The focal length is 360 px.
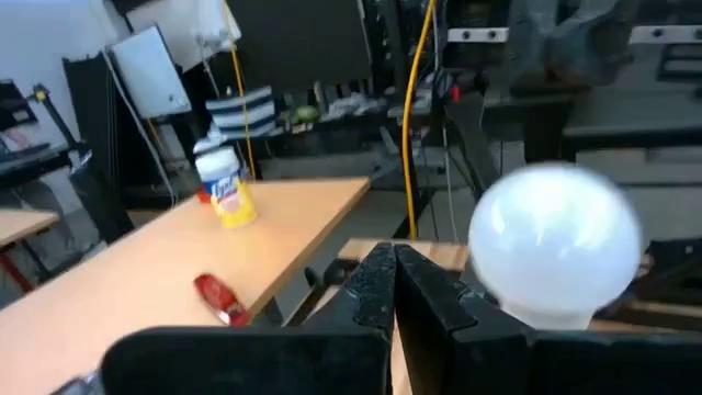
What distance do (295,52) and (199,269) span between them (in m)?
2.559

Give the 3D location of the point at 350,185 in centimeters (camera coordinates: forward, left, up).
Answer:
(107.3, 1.1, 4.5)

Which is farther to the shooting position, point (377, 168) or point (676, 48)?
point (377, 168)

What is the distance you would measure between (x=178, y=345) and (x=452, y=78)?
312 mm

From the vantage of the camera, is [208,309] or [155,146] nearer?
[208,309]

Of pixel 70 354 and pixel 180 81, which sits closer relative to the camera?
pixel 70 354

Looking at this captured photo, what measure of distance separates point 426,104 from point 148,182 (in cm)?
339.2

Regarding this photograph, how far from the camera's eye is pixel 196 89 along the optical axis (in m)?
3.272

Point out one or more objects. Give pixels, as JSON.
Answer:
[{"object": "bulb", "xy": [554, 250]}]

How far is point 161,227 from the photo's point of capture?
3.598ft

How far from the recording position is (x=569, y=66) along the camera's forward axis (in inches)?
9.05

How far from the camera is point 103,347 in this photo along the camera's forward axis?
65.0 cm

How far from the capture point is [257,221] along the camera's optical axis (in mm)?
992

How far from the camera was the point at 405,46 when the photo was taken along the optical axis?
3.012 ft

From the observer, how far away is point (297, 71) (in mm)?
3038

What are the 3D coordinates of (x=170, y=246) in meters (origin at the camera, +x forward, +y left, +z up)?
(0.970, 0.505, -0.125)

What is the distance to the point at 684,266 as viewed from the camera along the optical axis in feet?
1.462

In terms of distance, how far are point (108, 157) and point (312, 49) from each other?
214.8 cm
